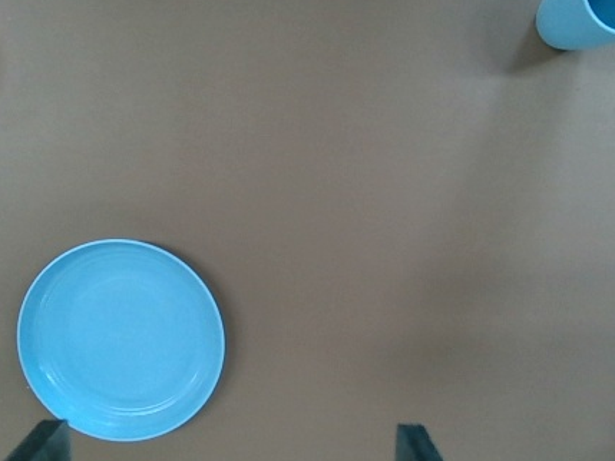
<question>what is distance of the surface at [271, 244] to the camera</question>
<answer>0.54 m.</answer>
<question>what is distance of the blue plate at [121, 341] to the camera</question>
<answer>0.54 m.</answer>
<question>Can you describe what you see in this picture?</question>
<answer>A round blue plate sits on a plain brownish-grey surface, with part of a blue cup in the top right corner and two dark gripper fingertips at the bottom edge.</answer>
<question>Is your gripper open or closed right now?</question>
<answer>It's open.</answer>
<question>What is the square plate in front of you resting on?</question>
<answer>The plate is round, and it's on a brownish-grey surface.</answer>
